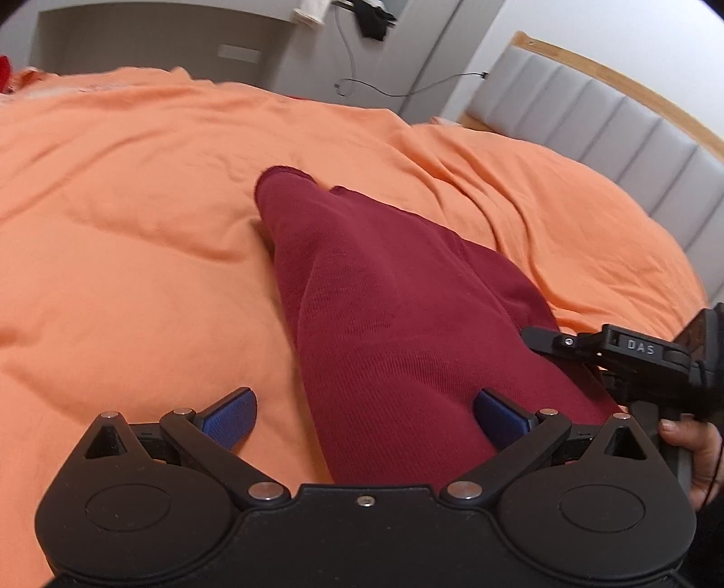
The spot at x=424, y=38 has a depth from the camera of 1412mm.
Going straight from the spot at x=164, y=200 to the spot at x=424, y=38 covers 1963mm.
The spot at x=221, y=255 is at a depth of 191mm.
